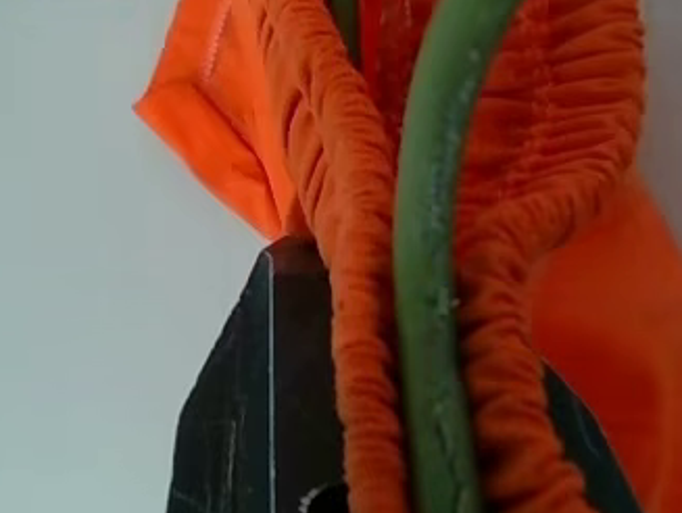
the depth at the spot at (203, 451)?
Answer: 65 millimetres
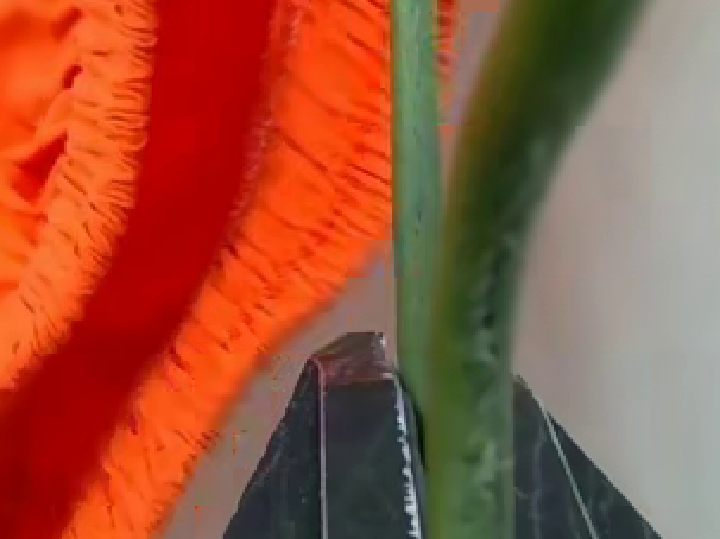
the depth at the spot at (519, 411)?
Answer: 71 millimetres
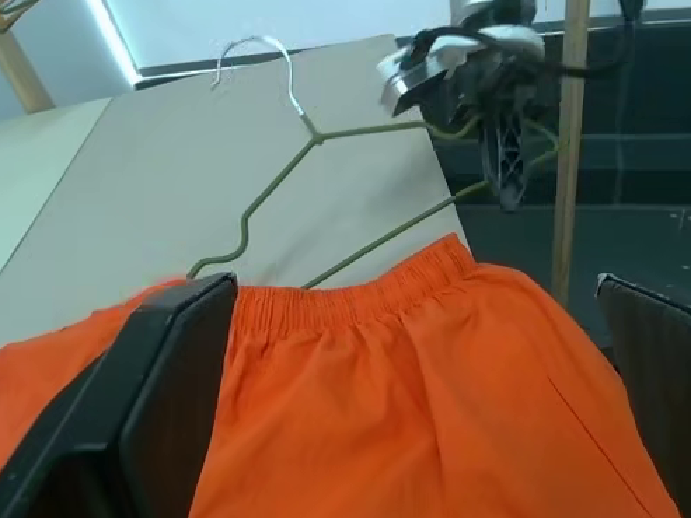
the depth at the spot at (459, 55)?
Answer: 364 millimetres
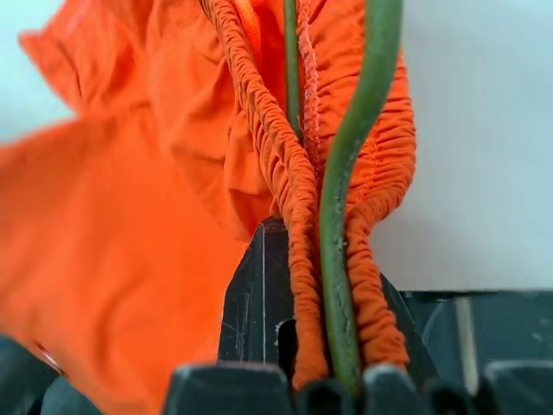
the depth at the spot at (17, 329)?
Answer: 220 millimetres
